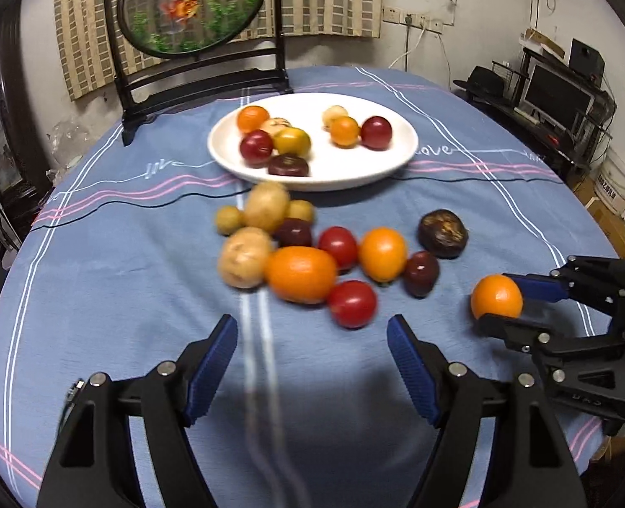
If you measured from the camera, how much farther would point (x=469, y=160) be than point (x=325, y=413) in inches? 6.5 in
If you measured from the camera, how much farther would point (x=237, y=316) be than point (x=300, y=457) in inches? 2.3 in
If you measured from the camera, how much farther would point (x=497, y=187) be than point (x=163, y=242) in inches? 2.2 in
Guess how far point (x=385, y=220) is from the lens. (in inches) 8.9 in
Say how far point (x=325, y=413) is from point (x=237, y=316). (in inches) 3.4 in
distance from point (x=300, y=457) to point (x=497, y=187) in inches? 13.6 in
